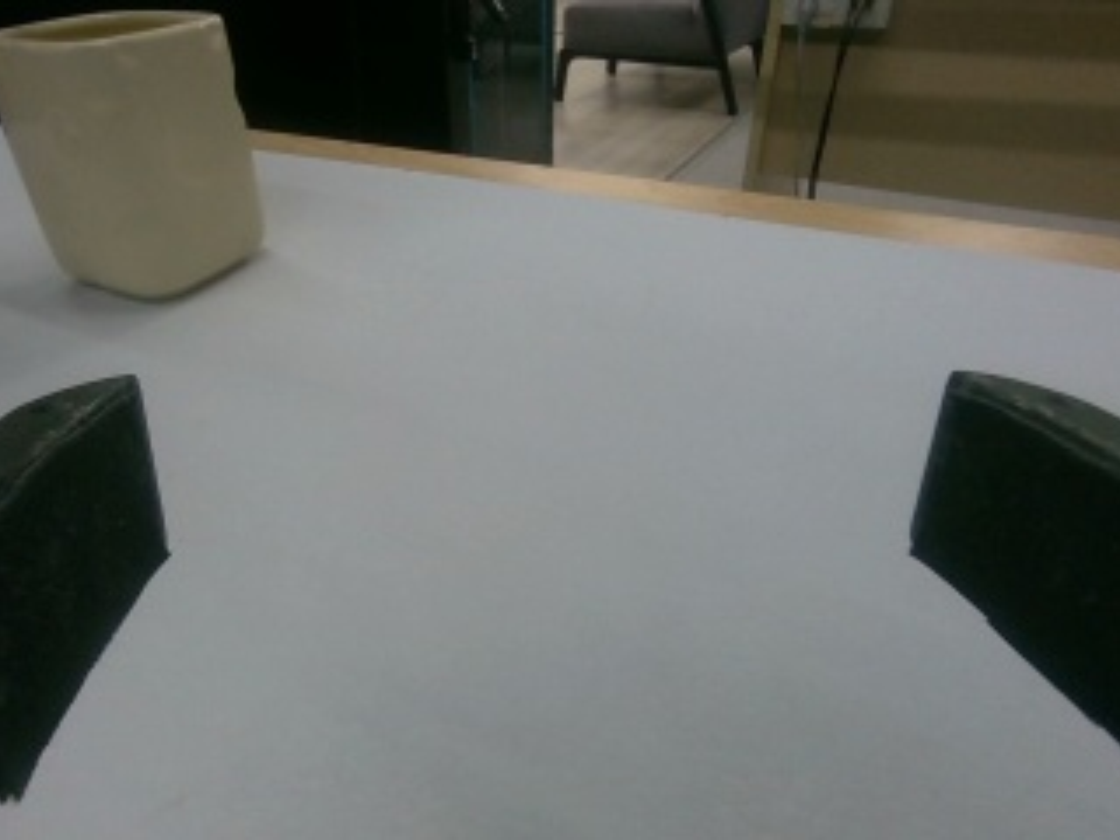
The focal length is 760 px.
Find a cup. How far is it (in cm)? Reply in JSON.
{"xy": [110, 82], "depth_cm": 28.8}
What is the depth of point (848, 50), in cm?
132.3
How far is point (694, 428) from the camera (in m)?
0.251
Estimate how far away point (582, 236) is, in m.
0.389
